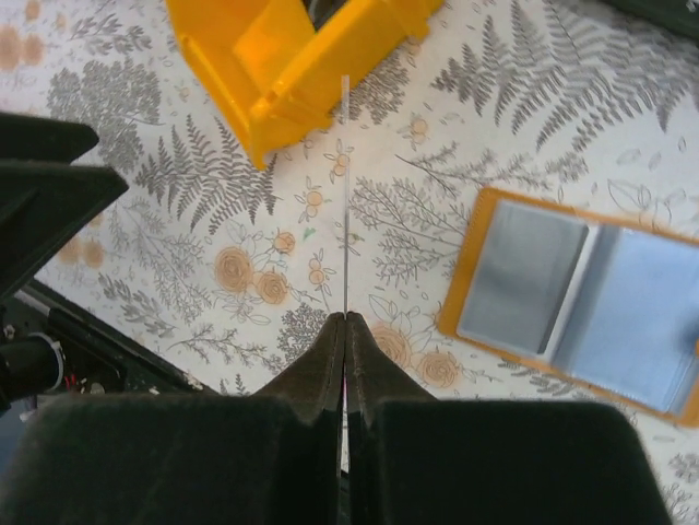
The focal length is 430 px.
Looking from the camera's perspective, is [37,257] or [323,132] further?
[323,132]

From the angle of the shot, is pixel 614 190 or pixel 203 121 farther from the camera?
pixel 203 121

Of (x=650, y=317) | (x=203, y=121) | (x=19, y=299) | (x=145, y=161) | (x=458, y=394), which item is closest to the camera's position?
(x=650, y=317)

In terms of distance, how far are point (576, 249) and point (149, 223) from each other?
357 mm

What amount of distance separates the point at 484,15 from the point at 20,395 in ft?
1.72

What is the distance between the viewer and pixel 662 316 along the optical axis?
0.24 m

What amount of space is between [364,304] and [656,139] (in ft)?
0.69

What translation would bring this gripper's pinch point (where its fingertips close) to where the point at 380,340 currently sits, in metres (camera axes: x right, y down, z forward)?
(0.024, 0.036, 0.174)

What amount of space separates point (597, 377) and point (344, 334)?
0.21 metres

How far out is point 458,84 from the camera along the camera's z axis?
0.930 ft

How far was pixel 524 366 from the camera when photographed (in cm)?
28.5

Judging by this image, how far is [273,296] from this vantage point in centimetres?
35.6

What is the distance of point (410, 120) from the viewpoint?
0.977 ft

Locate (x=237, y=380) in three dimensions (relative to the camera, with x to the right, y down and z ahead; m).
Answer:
(-0.100, 0.100, 0.379)

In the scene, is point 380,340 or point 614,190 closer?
point 614,190

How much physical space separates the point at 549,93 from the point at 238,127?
211mm

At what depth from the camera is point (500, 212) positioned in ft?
0.89

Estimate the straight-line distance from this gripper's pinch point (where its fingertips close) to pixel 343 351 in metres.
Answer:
0.04

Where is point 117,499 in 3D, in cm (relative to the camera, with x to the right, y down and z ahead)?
(-1.6, 1.6, 3.0)

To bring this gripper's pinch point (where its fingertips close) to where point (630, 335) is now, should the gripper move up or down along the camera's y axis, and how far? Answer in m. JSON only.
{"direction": "down", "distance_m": 0.021}

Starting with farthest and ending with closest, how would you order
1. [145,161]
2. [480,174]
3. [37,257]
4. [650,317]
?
[145,161], [480,174], [650,317], [37,257]

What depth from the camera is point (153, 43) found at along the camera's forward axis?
0.38 m

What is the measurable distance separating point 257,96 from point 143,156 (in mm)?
143

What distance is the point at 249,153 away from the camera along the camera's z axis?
0.30 metres

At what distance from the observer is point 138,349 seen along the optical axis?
423mm

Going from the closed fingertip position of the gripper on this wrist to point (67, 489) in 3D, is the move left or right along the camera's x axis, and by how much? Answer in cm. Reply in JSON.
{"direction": "left", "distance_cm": 1.9}

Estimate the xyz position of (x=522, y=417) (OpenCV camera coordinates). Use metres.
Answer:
(0.013, 0.012, 0.033)
